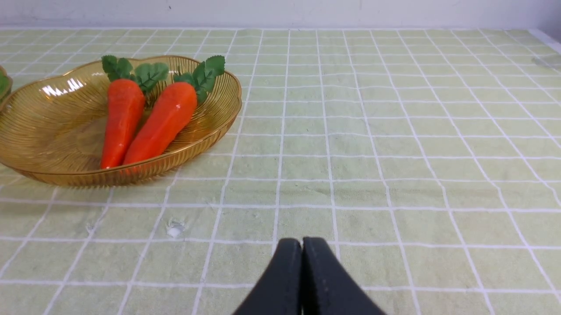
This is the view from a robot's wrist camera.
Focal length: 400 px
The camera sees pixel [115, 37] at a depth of 27.0 inches.
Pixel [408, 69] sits 22.9 inches from the camera.
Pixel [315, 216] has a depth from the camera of 13.1 inches.
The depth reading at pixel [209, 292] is 10.8 inches.
